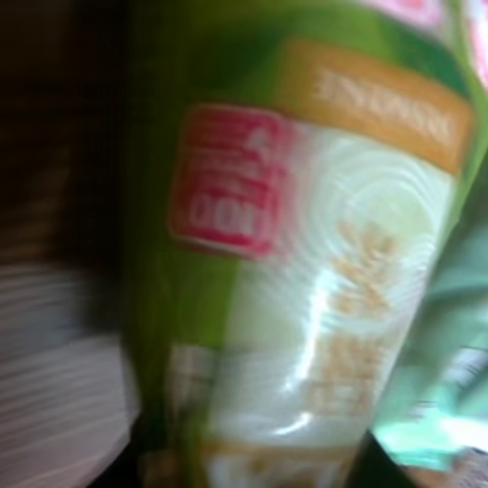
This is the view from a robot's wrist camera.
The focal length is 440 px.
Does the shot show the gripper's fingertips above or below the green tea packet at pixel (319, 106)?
below

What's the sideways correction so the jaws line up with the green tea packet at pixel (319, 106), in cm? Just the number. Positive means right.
+1.1

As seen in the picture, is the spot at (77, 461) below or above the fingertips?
below

